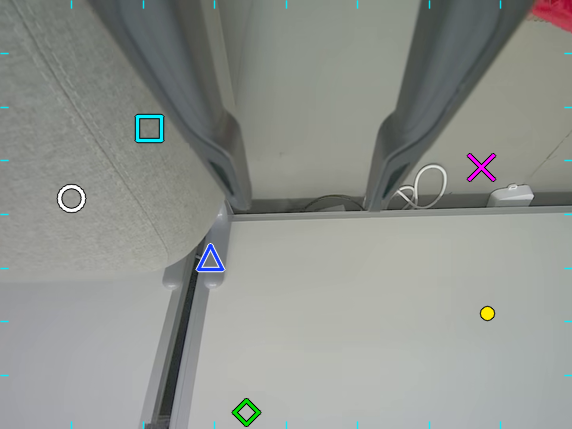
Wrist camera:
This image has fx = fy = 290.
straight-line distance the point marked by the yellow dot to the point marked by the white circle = 64 cm
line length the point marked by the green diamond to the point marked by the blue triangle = 29 cm
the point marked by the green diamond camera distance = 46 cm
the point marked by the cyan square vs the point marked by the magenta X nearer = the point marked by the cyan square
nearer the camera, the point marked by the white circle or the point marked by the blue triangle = the point marked by the white circle
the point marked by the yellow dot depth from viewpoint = 51 cm
